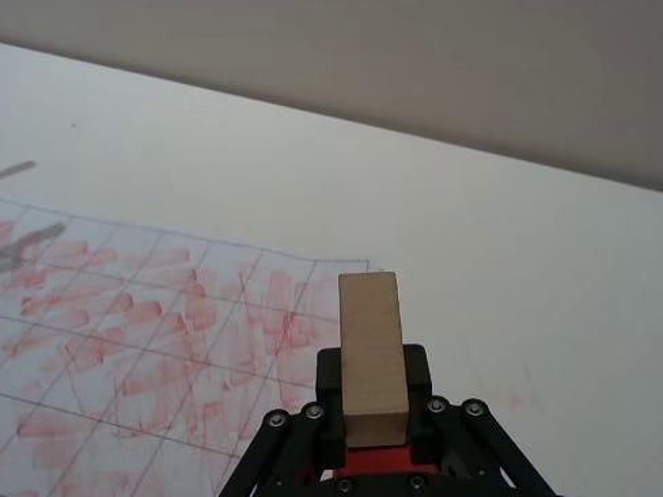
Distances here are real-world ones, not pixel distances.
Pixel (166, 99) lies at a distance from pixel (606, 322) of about 34 cm.
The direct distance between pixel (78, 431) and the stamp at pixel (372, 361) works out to 16 cm.
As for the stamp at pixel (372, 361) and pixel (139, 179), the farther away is pixel (139, 179).
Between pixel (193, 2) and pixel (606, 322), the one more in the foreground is pixel (606, 322).
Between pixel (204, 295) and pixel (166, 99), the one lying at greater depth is pixel (166, 99).
